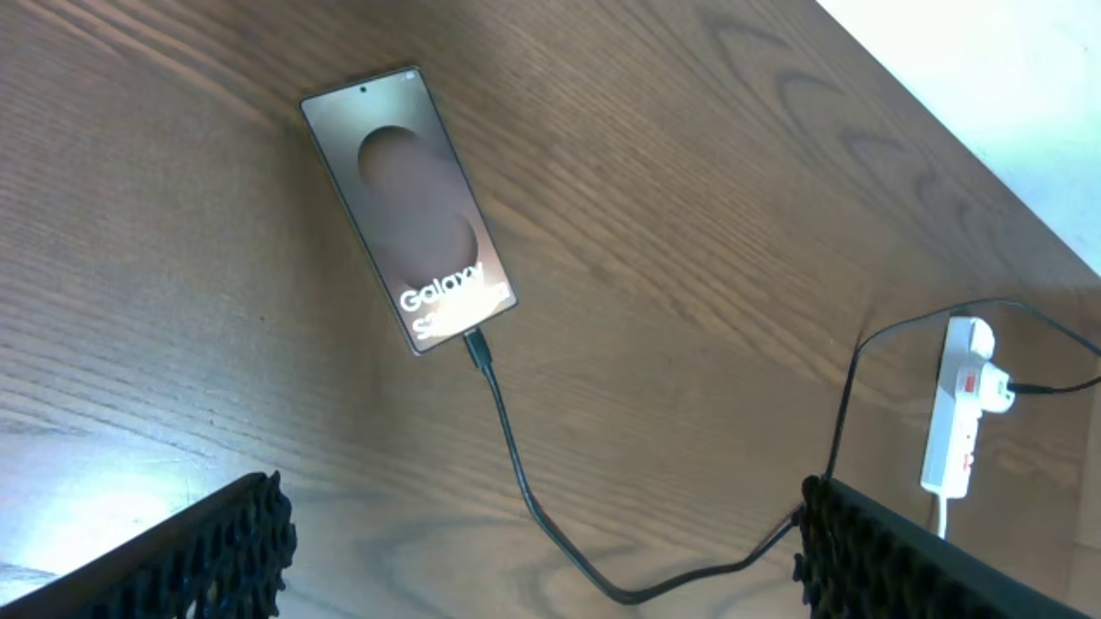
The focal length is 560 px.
Q: If a gripper meant to grasp the rightmost of the phone or the white adapter in the image slipped onto the other one, which did it end up grasping?
[A] the white adapter
[B] the phone
A: B
Q: In a NumPy image array indexed as img[row, col] with row 0 at the top, is the row index of the phone larger than that of the white adapter?
[A] yes
[B] no
A: B
Q: Which object has less sideways clearance from the picture's right border, the phone or the white adapter?
[A] the white adapter
[B] the phone
A: A
Q: Is it true that the phone is closer to the camera than the white adapter?
[A] yes
[B] no
A: A
Q: If the only one of the phone and the white adapter left unmoved is the one nearest the lens, is the white adapter left unmoved?
[A] no
[B] yes
A: A
